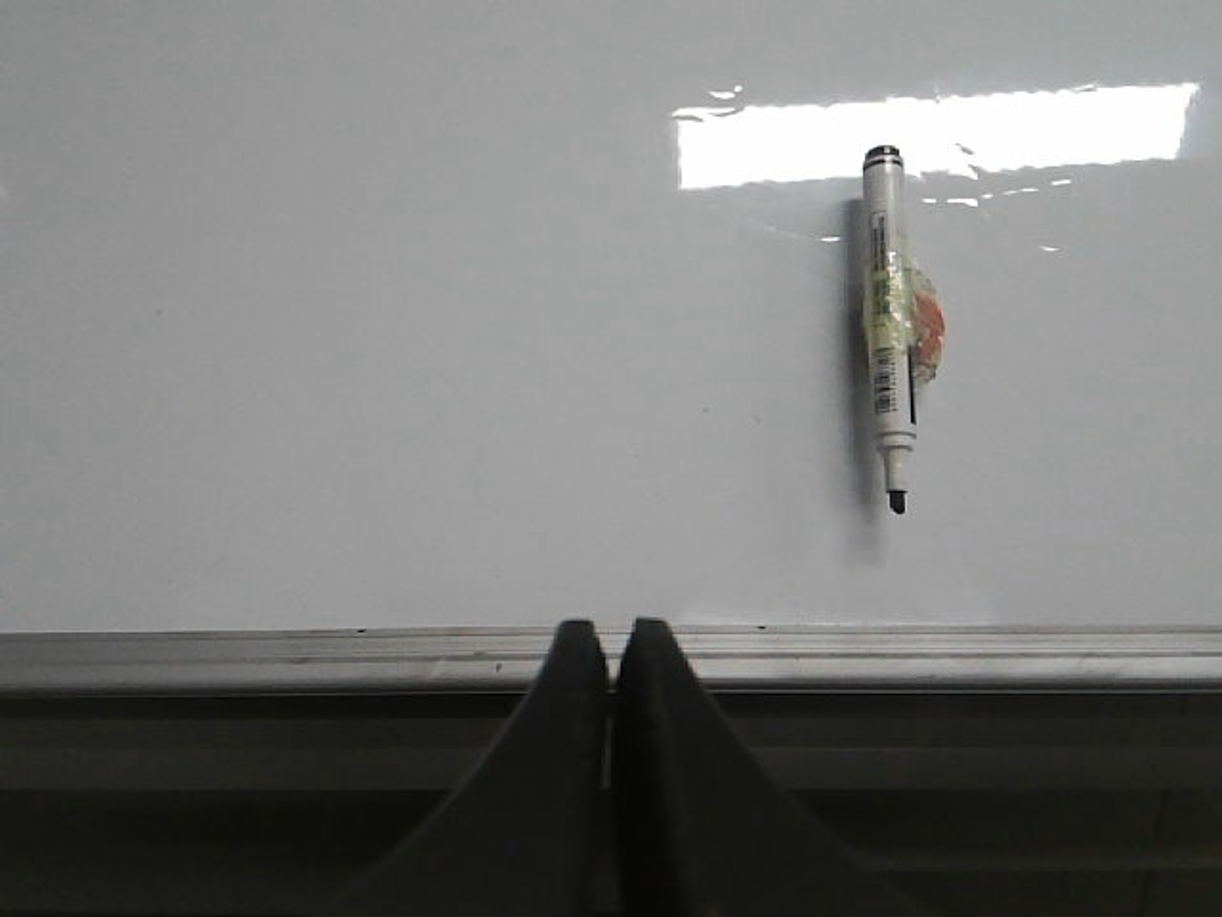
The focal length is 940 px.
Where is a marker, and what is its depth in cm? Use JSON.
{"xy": [888, 310], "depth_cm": 32.6}
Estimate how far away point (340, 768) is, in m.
0.34
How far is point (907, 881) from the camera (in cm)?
39.4
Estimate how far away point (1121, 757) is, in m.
0.35
